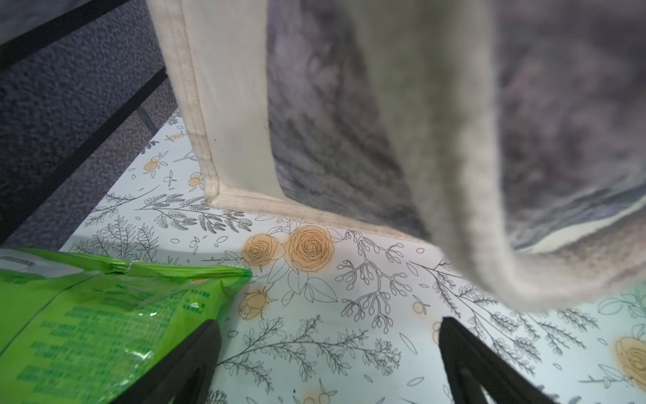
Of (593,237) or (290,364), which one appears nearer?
(593,237)

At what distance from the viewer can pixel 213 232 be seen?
19.4 cm

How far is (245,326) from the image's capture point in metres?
0.154

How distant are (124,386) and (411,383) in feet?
0.481

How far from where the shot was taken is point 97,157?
250 millimetres

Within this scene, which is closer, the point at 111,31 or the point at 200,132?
the point at 200,132

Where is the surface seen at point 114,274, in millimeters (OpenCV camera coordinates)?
(-131, 43, 140)

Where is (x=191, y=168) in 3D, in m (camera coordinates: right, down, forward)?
(-0.140, -0.031, 0.237)

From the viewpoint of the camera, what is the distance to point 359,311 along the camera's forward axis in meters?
0.158

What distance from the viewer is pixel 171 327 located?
113 millimetres

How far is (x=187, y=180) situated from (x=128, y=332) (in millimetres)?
149

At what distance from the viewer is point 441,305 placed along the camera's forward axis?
6.26 inches

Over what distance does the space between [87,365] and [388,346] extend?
0.153 metres

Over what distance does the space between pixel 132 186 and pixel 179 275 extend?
0.450 feet

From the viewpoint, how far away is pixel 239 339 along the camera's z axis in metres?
0.150

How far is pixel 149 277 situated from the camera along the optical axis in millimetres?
145

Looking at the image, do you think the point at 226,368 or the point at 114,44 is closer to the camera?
the point at 226,368
